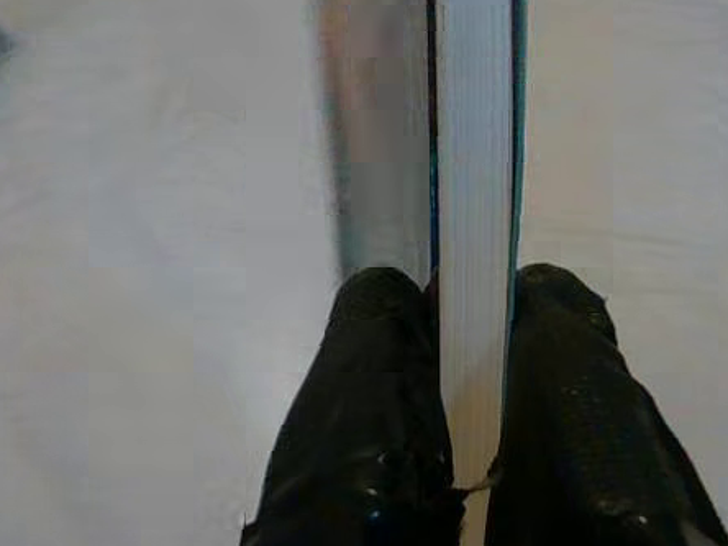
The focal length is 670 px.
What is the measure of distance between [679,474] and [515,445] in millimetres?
16

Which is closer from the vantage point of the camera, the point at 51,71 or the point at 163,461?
the point at 163,461

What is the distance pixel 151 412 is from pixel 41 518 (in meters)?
0.051

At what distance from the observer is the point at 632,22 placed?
18.27 inches

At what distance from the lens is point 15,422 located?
0.275 m

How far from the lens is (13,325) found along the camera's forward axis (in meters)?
0.301

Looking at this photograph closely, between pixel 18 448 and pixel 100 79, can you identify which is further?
pixel 100 79

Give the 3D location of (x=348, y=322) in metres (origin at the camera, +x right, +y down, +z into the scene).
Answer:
(-0.002, 0.006, 0.079)

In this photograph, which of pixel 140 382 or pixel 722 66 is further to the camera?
pixel 722 66

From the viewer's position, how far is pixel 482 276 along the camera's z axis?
74mm

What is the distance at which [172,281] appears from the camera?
315 mm

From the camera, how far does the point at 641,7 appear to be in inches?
18.82

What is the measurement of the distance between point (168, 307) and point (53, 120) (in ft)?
0.596

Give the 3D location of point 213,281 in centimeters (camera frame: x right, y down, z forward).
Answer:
(-6.9, 0.4, 31.4)

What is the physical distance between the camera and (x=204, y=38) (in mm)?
476

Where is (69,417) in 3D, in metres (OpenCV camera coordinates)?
(-0.116, 0.057, 0.275)

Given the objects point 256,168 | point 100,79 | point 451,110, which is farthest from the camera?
point 100,79

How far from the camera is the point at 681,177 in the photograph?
34.8 centimetres

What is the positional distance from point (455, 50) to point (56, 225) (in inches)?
12.55

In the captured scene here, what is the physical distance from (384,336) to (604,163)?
321 millimetres

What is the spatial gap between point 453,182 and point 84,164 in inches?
13.78

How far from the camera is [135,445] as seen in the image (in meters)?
0.269

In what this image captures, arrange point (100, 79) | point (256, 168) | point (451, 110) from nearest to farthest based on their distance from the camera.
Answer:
point (451, 110) < point (256, 168) < point (100, 79)
